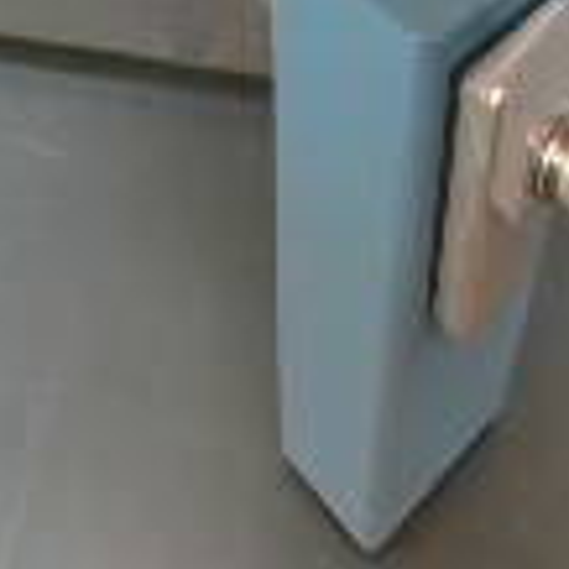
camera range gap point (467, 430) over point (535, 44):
2.9 in
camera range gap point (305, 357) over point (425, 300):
1.1 in
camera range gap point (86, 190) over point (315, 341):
3.2 in
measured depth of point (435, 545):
7.3 in
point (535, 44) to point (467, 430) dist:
3.6 in
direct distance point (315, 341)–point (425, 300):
1.2 in
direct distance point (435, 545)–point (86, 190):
5.1 in
